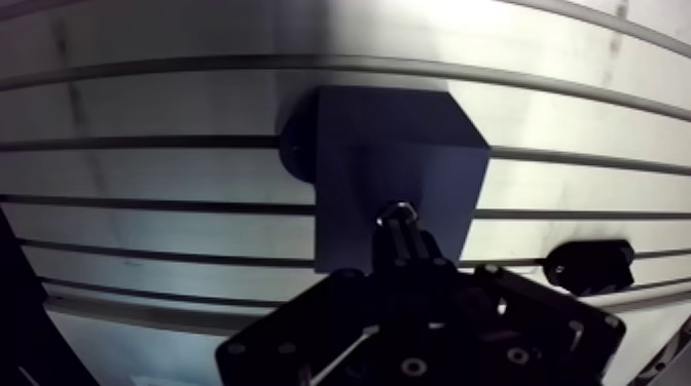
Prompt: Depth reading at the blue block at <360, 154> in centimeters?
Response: 15.9 centimetres

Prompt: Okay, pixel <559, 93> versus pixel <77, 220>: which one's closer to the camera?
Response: pixel <559, 93>

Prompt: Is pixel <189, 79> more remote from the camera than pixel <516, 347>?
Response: yes

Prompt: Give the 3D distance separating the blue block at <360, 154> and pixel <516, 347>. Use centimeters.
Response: 9.9 centimetres

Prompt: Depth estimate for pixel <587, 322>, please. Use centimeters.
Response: 9.7 centimetres

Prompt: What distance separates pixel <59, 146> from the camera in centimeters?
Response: 23.2 centimetres

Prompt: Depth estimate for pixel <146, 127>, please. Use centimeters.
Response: 22.4 centimetres

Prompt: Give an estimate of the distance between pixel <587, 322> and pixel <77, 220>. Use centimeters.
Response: 32.8 centimetres

